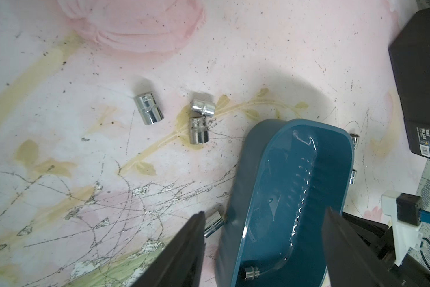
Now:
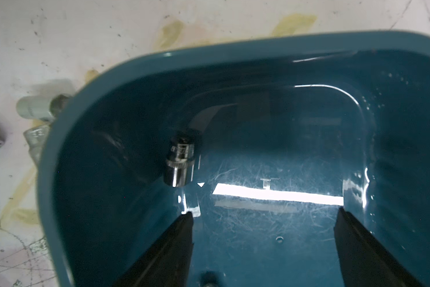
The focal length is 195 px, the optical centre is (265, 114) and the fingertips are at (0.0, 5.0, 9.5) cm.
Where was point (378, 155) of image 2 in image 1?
[314, 165]
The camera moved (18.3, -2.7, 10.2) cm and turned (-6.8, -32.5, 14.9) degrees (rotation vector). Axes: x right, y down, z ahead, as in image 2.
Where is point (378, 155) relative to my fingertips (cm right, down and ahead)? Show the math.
Match in image 1: (314, 165)
Lens distortion: small
Corrected for the turn = (314, 165) rotated by (6.8, 32.5, -14.9) degrees = (482, 118)
Shift in x = 482 - 378 = 104 px
Pixels from centre = 482 - 265 = 217 px
Depth = (focal length * move right - pixels from centre * move ahead) / shift = (195 * 18.3 - 217 * 10.2) / 104 = (3568.5 - 2213.4) / 104 = 1355.1 / 104 = 13.0 cm
Right of the camera: about 7.5 cm
Down from the camera: about 2.6 cm
Offset = (right, down, depth) - fingertips = (7.5, 2.6, 13.0) - (0.0, 5.0, 9.5) = (7.5, -2.4, 3.5) cm
Between the fingers? no
